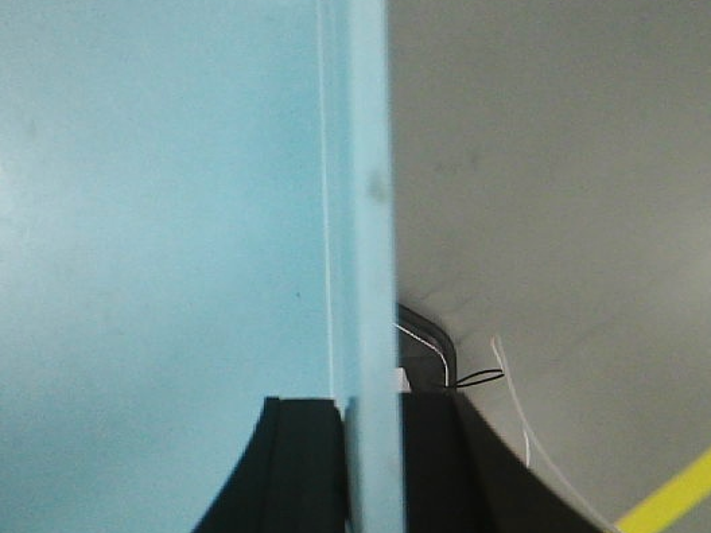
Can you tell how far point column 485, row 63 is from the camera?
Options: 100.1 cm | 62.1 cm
100.1 cm
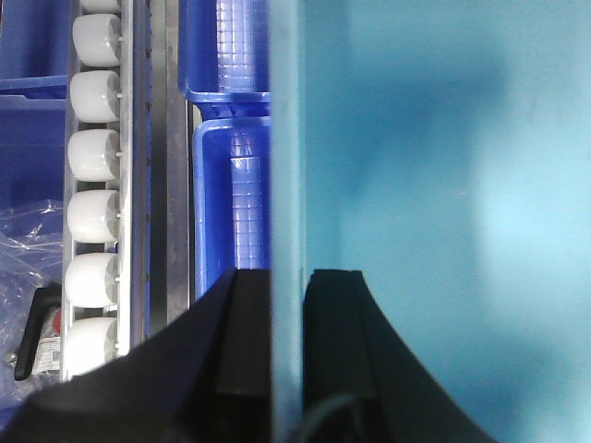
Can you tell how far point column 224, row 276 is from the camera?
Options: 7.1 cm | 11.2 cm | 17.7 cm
11.2 cm
